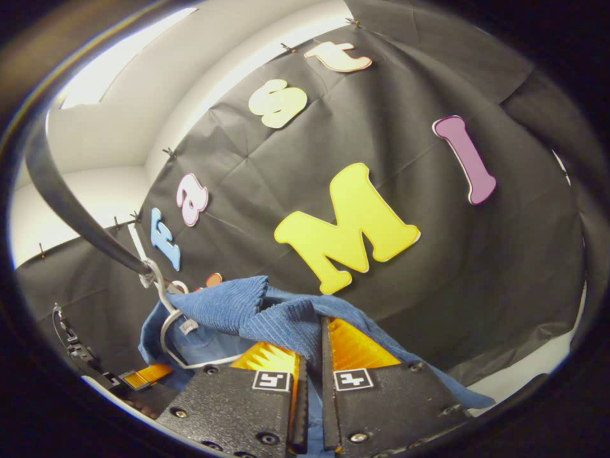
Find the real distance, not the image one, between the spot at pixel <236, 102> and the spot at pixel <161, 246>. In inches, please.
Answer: 34 in
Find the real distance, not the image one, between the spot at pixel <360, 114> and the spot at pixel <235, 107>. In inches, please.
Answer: 20 in
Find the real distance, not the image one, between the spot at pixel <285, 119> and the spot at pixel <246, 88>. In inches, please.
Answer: 13 in
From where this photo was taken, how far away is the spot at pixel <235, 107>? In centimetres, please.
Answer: 65 cm
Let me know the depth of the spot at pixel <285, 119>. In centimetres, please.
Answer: 58 cm
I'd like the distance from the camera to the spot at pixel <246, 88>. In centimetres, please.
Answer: 63 cm
